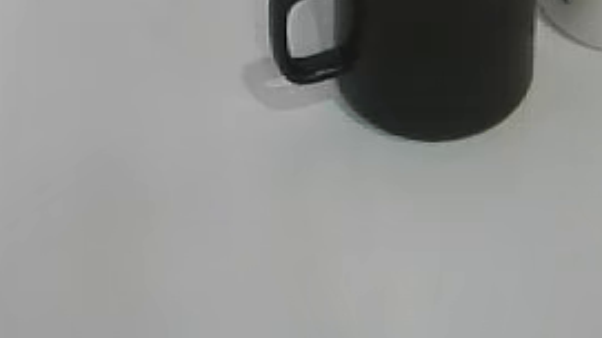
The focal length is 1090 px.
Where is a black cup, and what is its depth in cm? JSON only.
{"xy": [445, 74], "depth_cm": 45.4}
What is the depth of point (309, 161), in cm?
46.5
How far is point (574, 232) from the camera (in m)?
0.440
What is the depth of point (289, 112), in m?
0.485
